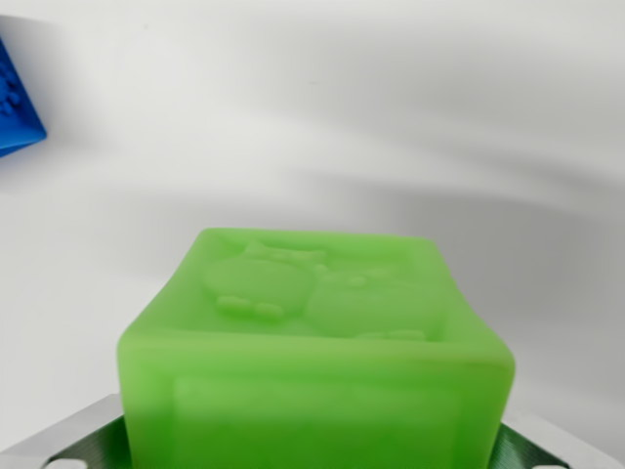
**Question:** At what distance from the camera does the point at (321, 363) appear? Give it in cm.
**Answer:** Looks like 7.1cm.

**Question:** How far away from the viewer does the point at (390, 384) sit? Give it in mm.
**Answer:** The camera is 72mm from the point at (390, 384).

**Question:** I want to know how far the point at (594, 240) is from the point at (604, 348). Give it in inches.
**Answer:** Approximately 2.1in.

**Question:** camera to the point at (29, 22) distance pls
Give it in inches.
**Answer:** 7.7in.

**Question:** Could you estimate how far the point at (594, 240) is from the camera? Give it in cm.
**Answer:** 21.8cm.

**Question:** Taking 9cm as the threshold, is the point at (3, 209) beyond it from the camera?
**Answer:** Yes.

